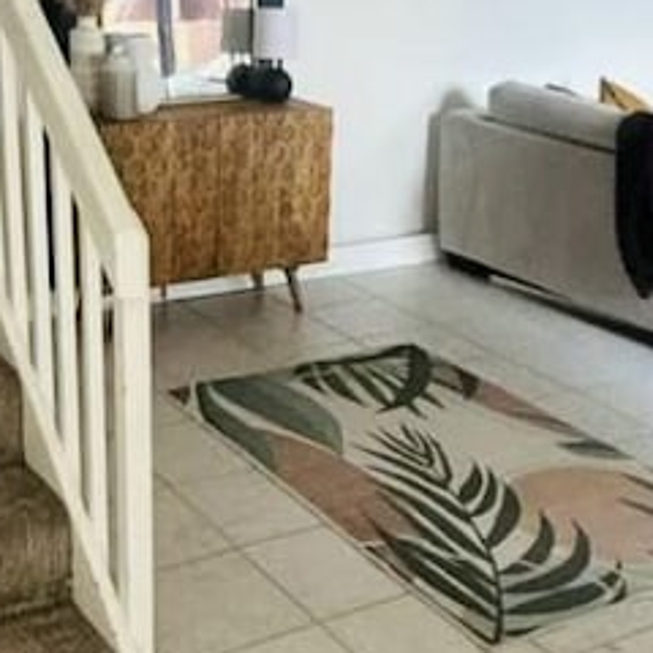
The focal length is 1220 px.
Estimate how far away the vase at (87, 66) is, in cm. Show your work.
Edges: (94, 17), (88, 110)
Actual size: about 29.8 cm
Size in the image = sqrt((94 - 88)^2 + (110 - 17)^2) = 93 px
Depth = focal length * actual size / size in the image = 1220 * 29.8 / 93 = 390.9 cm
